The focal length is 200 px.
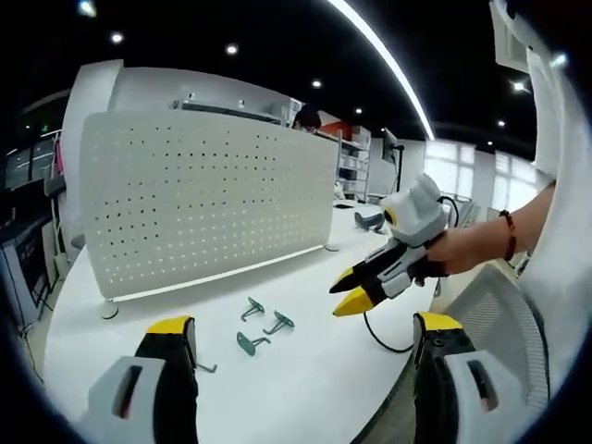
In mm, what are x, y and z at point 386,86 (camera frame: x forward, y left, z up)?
(2740, -1617, 2658)

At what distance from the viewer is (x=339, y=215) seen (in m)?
1.30

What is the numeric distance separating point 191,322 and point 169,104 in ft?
9.69

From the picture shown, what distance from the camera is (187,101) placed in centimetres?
153.4

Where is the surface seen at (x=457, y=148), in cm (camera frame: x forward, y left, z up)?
(387.2, -443.1, 221.4)

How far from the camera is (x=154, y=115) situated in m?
0.24

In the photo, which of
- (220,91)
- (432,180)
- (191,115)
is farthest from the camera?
(220,91)

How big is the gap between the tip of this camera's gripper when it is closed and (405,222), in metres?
0.16

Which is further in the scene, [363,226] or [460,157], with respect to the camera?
[460,157]

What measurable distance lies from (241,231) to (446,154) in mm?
6021

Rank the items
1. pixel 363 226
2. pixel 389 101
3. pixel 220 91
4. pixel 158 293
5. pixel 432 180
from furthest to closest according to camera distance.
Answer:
pixel 389 101 > pixel 220 91 > pixel 363 226 > pixel 158 293 > pixel 432 180

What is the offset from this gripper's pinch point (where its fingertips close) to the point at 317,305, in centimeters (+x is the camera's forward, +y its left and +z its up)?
(24.6, -3.6, -10.9)

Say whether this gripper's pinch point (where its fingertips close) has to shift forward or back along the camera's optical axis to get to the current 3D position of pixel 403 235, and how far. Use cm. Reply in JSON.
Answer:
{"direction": "forward", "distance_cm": 9.5}

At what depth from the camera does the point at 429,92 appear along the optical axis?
2397 millimetres

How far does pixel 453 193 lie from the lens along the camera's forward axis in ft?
13.77

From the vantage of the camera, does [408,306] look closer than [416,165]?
Yes

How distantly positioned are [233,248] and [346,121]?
528.0 centimetres

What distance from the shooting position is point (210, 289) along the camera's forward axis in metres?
0.38

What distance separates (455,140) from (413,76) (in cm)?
319.9

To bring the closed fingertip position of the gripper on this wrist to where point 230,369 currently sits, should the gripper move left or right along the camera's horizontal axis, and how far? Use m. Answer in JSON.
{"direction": "left", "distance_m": 0.093}

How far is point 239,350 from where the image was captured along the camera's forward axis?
0.24 metres

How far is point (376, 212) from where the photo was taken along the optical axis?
1559mm

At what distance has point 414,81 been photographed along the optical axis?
2270 mm

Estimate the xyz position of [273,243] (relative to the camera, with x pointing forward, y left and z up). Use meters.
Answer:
(0.530, 0.075, -0.047)

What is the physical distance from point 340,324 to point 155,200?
41.2 cm

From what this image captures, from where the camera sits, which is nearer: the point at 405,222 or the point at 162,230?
the point at 405,222

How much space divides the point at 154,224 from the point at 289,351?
1.082 ft
